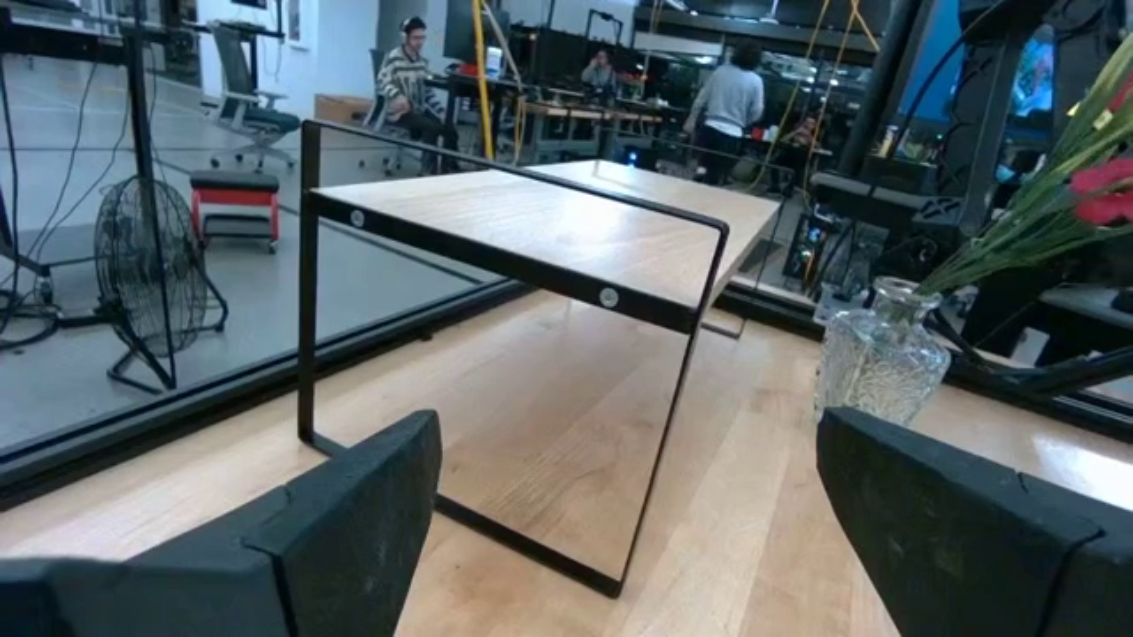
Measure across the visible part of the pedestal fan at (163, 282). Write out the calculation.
Physical size ≈ 31.2 cm
Edge pixels: (100, 290), (206, 277)
Apparent size = √((206 - 100)² + (290 - 277)²) = 107 px
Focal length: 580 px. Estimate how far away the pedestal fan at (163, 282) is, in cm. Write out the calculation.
Distance = focal length × physical size / apparent size = 580 × 31.2 / 107 = 169.1 cm
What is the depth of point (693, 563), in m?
0.294
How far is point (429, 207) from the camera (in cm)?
28.4
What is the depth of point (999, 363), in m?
0.625
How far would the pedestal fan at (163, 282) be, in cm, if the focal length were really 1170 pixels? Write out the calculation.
Distance = focal length × physical size / apparent size = 1170 × 31.2 / 107 = 341.2 cm
